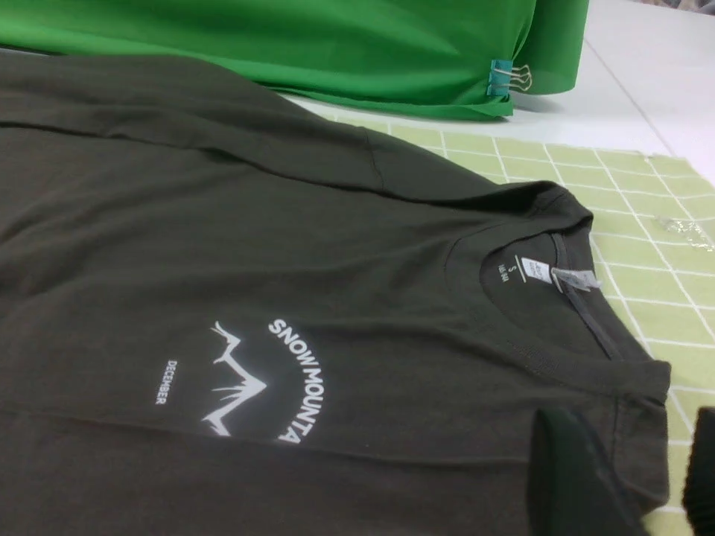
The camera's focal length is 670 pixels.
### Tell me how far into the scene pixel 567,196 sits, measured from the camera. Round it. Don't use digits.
Forty-nine centimetres.

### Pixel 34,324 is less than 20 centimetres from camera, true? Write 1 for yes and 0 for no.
0

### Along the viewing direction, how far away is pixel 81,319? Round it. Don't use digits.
Thirty-five centimetres.

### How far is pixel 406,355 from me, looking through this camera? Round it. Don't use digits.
Thirty-five centimetres.

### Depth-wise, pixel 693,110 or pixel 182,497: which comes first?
Pixel 182,497.

